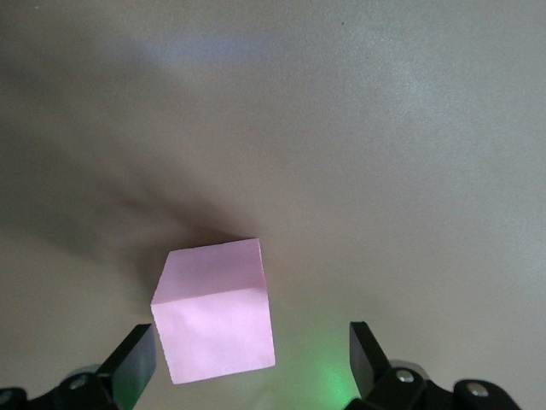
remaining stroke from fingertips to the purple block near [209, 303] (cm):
1.4
